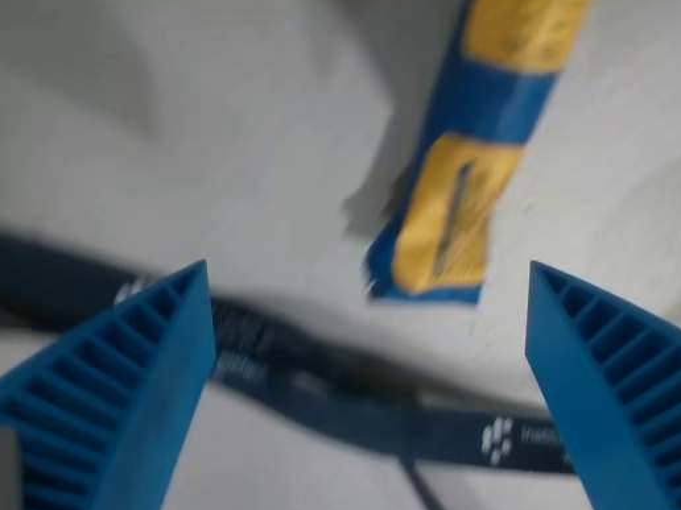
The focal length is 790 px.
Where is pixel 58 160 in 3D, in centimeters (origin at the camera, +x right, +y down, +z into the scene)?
(-8.9, -3.0, 26.0)

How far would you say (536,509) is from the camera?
0.311m

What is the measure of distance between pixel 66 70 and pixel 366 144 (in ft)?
0.309

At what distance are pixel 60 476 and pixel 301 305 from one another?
0.183 m

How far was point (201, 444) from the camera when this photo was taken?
0.980ft

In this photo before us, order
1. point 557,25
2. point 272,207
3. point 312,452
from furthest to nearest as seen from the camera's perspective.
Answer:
point 312,452, point 272,207, point 557,25

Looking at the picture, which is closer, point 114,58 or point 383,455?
point 114,58

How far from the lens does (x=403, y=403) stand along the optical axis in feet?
0.958

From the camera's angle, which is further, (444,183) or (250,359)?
(250,359)

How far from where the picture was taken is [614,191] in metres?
0.263

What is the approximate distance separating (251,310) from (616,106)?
13.8 centimetres

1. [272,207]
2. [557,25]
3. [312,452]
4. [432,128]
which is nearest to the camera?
[557,25]

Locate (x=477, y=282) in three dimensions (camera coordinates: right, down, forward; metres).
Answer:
(0.043, 0.009, 0.250)

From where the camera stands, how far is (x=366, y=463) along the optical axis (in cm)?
30.1

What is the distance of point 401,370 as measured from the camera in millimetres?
288

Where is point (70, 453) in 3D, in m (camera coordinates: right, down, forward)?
(-0.033, 0.024, 0.100)

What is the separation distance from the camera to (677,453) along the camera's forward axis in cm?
10.1

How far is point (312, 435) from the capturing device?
297 mm

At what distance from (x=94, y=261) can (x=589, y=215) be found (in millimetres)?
166

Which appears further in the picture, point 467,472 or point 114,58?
point 467,472

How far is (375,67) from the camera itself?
248 mm

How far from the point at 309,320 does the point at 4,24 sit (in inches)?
5.22

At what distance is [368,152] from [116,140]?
80mm
